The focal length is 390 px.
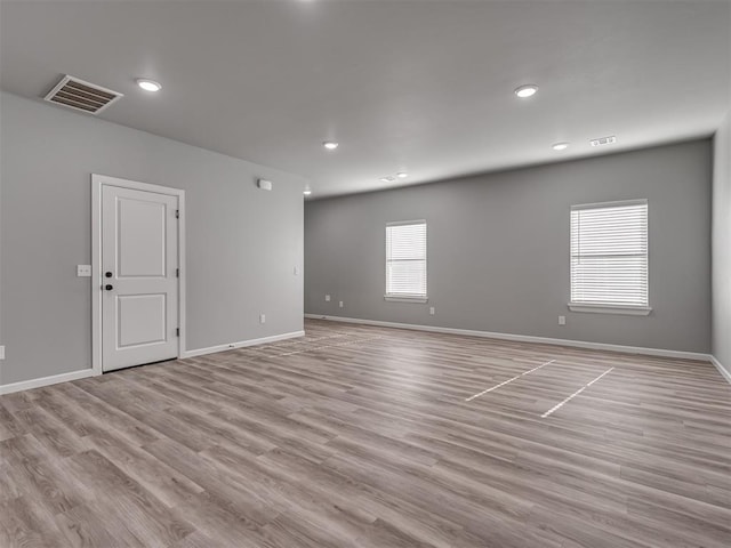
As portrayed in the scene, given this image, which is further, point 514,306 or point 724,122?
point 514,306

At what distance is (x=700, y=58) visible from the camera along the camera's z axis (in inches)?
118

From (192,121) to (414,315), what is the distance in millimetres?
5035

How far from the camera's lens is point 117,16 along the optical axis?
8.17 ft

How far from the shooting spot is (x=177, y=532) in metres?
1.65

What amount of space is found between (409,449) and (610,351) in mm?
4411

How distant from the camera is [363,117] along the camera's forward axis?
13.7 feet

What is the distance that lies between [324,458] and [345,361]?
8.29 feet

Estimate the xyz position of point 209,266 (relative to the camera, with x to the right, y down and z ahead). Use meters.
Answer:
(-2.10, -0.10, 5.28)

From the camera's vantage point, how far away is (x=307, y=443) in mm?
2506

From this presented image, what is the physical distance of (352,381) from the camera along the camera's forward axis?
3928mm

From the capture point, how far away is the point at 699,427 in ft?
9.12

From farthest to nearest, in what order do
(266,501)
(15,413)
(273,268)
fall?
(273,268), (15,413), (266,501)

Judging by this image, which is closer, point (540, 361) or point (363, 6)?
point (363, 6)

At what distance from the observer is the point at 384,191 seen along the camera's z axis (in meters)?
8.01

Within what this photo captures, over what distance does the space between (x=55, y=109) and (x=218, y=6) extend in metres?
2.59

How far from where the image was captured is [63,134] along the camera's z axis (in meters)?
3.91

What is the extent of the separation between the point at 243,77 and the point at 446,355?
155 inches

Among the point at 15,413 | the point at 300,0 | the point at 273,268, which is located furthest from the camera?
the point at 273,268

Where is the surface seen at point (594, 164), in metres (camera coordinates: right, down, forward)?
(3.30, -1.57, 5.64)

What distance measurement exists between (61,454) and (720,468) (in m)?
3.82

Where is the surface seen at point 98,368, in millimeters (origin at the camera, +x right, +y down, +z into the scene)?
(-2815, 994, 4129)

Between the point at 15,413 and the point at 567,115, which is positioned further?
the point at 567,115
